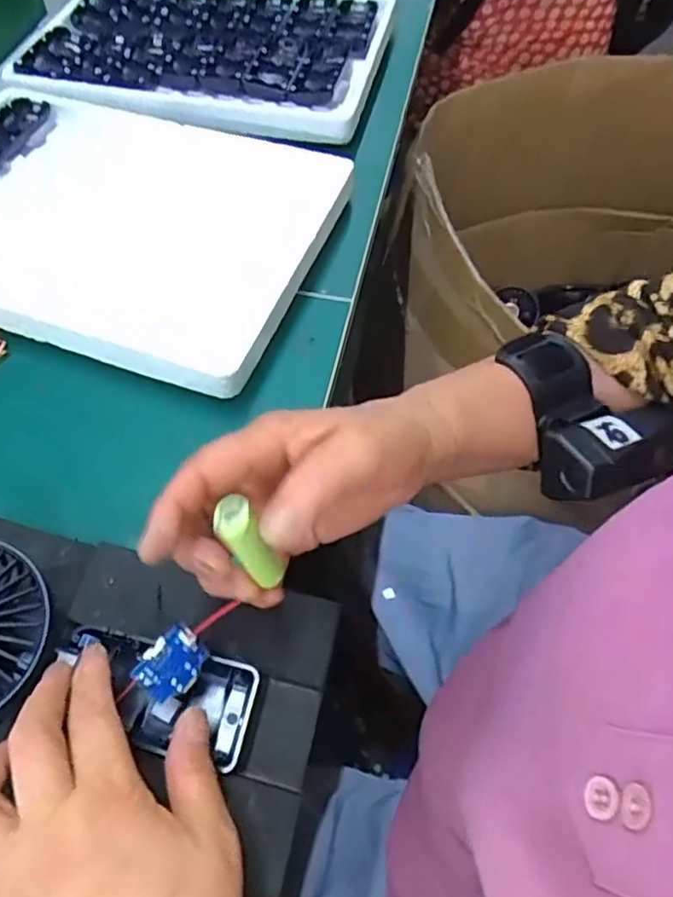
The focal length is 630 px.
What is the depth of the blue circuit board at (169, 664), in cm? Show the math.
Edges: (140, 688), (196, 636)
True size ≈ 3.4 cm
Apparent size = √((196 - 140)² + (688 - 636)²) = 76 px
Depth = focal length × true size / apparent size = 630 × 3.4 / 76 = 28.2 cm
